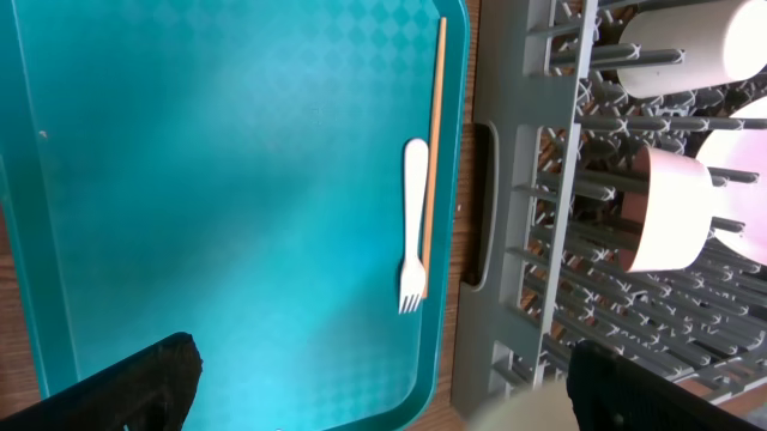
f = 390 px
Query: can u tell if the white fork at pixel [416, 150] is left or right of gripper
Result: Right
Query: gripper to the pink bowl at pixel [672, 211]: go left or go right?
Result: Right
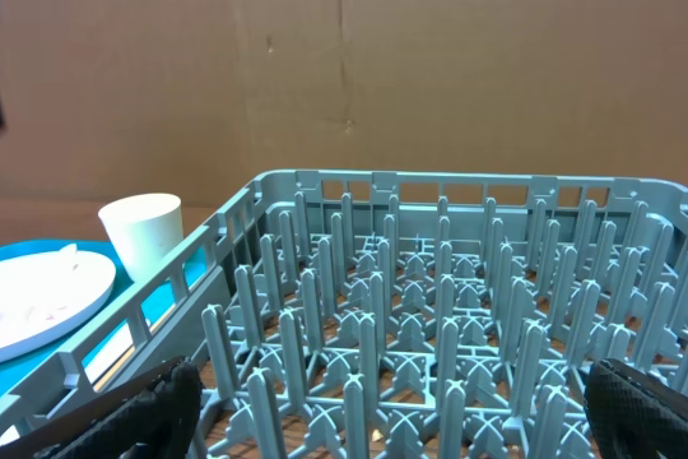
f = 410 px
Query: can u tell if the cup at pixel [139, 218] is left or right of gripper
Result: Left
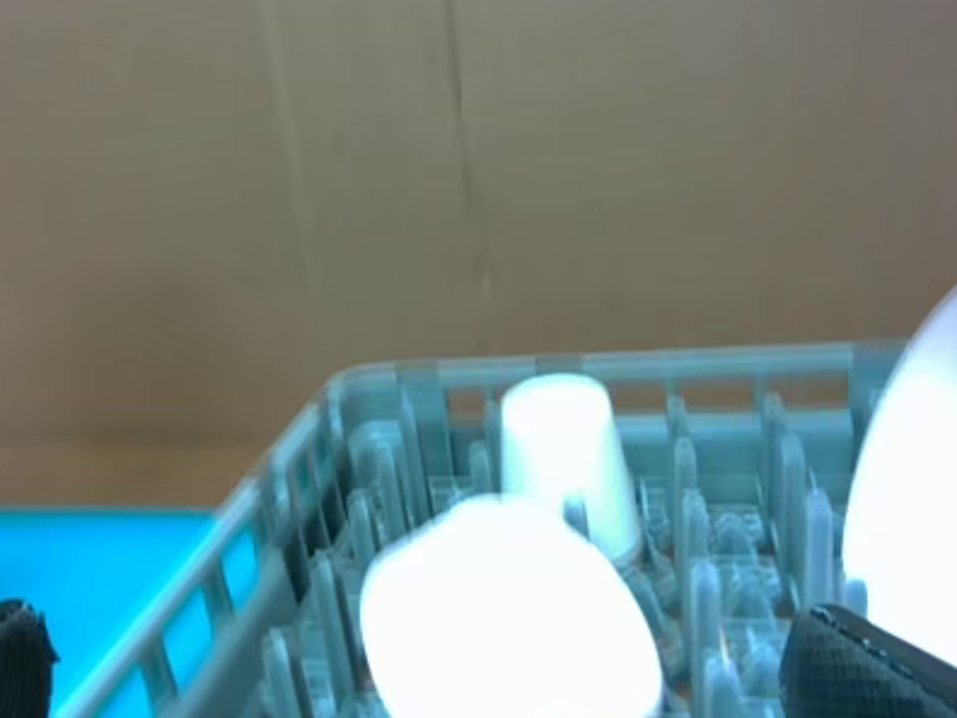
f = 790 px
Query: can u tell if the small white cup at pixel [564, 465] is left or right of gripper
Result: Right
